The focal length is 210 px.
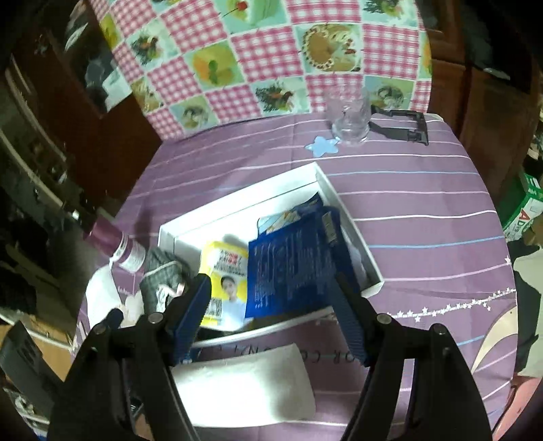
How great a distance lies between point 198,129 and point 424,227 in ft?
1.96

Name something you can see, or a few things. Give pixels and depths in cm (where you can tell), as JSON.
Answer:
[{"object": "blue packet", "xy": [292, 265], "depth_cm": 20.1}, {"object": "black clip", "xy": [400, 126]}, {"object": "white tissue pack", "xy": [244, 383], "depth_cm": 14.0}, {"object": "glass", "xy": [350, 119]}, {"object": "plaid pouch", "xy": [160, 275], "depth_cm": 20.7}, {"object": "tray", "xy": [238, 204], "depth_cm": 31.7}]

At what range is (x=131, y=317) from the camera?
0.28 metres

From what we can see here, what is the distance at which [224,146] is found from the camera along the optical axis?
1.541 ft

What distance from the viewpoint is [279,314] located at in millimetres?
186

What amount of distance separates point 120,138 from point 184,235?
649 millimetres

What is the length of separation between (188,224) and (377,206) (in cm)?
29.1

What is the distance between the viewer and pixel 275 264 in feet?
0.71

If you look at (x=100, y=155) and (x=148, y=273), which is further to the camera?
(x=100, y=155)

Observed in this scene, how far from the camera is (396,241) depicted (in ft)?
0.75

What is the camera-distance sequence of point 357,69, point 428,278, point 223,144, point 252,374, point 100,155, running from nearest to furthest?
point 252,374 → point 428,278 → point 357,69 → point 223,144 → point 100,155

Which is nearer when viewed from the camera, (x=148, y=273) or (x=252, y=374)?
(x=252, y=374)

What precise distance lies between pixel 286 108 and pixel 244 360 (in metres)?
0.50

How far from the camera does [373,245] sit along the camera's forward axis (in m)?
0.24

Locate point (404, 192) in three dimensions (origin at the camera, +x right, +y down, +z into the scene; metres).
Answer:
(0.197, -0.046, 0.258)

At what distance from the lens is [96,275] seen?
1.138 ft

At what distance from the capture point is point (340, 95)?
0.946 feet

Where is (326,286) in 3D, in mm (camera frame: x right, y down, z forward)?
(48, 53, 167)
